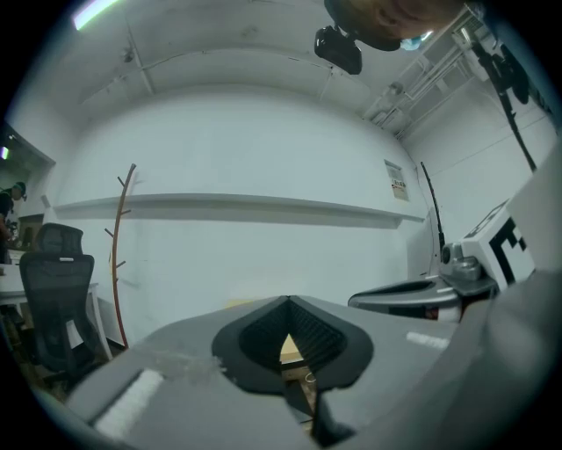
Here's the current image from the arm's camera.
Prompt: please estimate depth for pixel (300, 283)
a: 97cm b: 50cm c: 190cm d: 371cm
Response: a

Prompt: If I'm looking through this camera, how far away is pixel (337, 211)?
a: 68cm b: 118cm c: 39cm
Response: b

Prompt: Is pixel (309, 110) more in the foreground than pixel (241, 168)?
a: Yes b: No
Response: b

